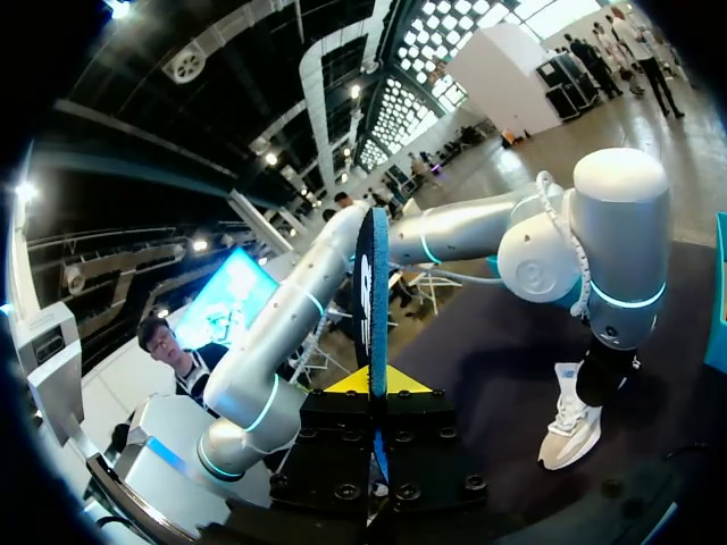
Can you tell how far pixel (486, 142) is from the camera (metres)? Use a full sentence.
Answer:
The camera is separated from pixel (486, 142) by 5.91 metres.
Which is more close to camera, pixel (461, 191) or pixel (510, 161)? Use a full sentence.
Answer:
Of pixel (510, 161) and pixel (461, 191), the one nearer the lens is pixel (510, 161).
Depth estimate for pixel (351, 118), please. Answer in metres. Use a full sentence.
Answer:
Measured from the camera, pixel (351, 118) is 6.63 metres away.
Is pixel (283, 395) or pixel (225, 144) the nearer one? Use a full sentence.
Answer:
Between pixel (283, 395) and pixel (225, 144), the one closer to the camera is pixel (283, 395).
What depth does the camera see pixel (329, 82) at (metres)? Use a full sentence.
Answer:
Pixel (329, 82) appears at a camera distance of 4.57 metres.
